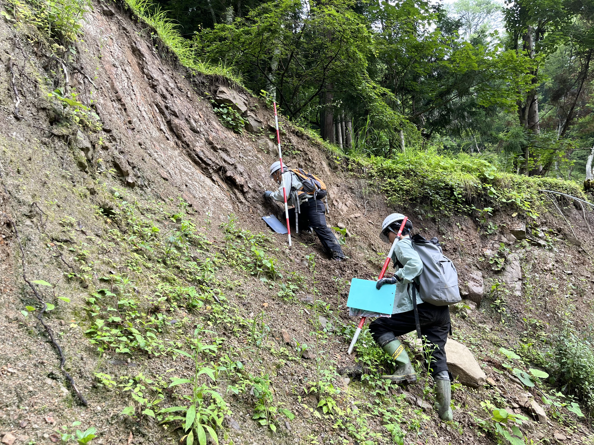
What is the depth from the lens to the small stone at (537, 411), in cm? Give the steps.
Edge pixels: (527, 401), (546, 422)
Physical size across the view ≈ 37.7 cm
Size in pixels = √((546 - 527)² + (422 - 401)²) = 28 px
Focal length ≈ 330 px
Depth = focal length × physical size / size in pixels = 330 × 37.7 / 28 = 444.3 cm
